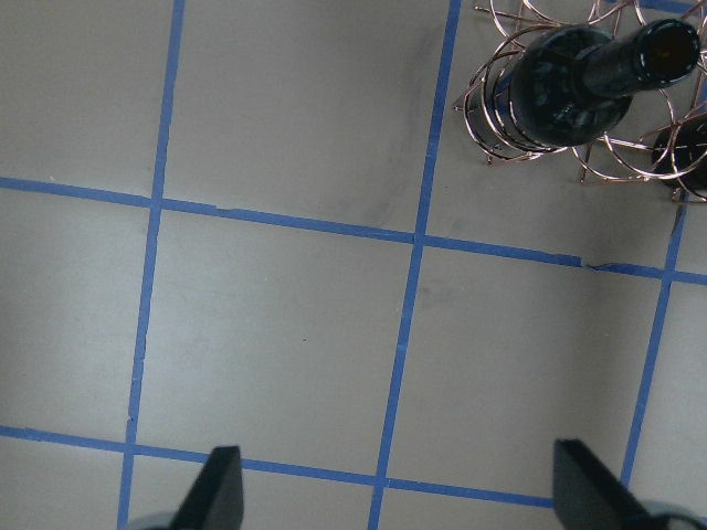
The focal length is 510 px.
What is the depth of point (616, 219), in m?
0.474
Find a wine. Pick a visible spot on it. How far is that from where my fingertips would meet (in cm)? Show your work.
Where the fingertips would meet: at (394, 453), depth ~ 16.0 cm
Wine: at (568, 88), depth ~ 28.8 cm
Forward = object depth - fingertip depth = 28.8 - 16.0 = 12.8 cm
Right of the fingertips ~ 10.7 cm
Down from the fingertips ~ -15.8 cm
Straight-line distance = sqrt(forward**2 + right**2 + down**2) = sqrt(12.8**2 + 10.7**2 + (-15.8)**2) = 23.0 cm
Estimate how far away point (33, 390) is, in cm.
48.6
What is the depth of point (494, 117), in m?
0.360
